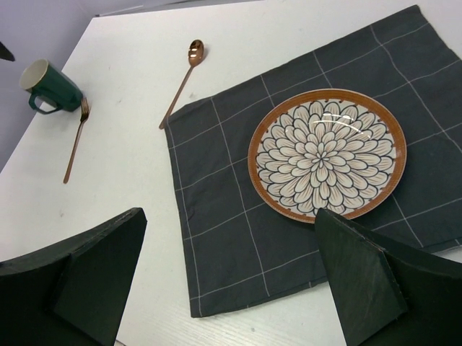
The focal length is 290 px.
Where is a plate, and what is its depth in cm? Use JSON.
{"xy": [328, 149], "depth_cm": 41.1}
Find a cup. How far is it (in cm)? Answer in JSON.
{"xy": [42, 79], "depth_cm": 59.6}
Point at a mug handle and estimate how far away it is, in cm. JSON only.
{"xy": [34, 95], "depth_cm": 61.2}
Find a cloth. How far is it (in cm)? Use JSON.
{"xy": [250, 256], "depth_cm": 39.1}
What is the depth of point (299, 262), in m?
0.364
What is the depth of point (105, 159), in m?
0.585
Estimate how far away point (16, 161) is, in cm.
69.9
